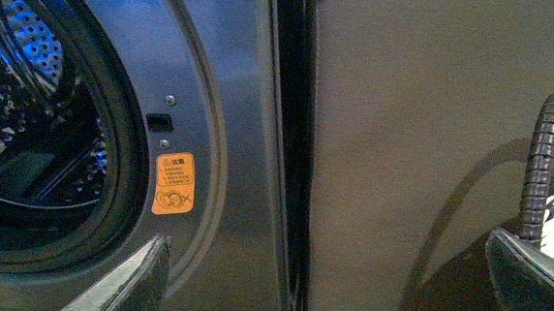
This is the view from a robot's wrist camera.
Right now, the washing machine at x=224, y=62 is 191 mm from the gripper tips.
